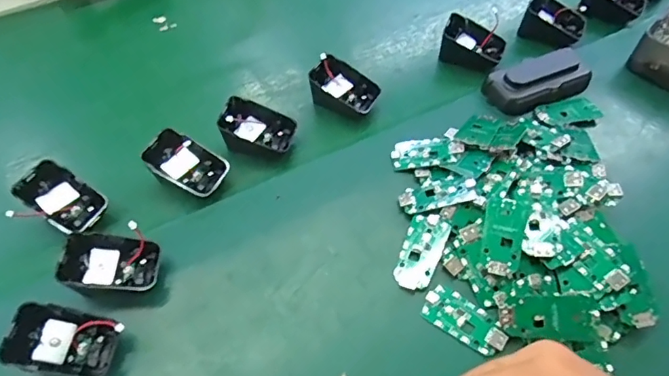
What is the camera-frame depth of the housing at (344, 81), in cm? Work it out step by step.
Opposite edges: (308, 72), (372, 107)
Actual size across the line of sight ≈ 7.3 cm
Size in the image = √((372 − 308)² + (107 − 72)²) = 73 px
Focal length ≈ 500 px
Distance = focal length × actual size / size in the image = 500 × 7.3 / 73 = 50.0 cm
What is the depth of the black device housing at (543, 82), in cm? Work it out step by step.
Opposite edges: (486, 100), (585, 65)
Actual size across the line of sight ≈ 10.5 cm
Size in the image = √((585 − 486)² + (100 − 65)²) = 105 px
Distance = focal length × actual size / size in the image = 500 × 10.5 / 105 = 50.0 cm
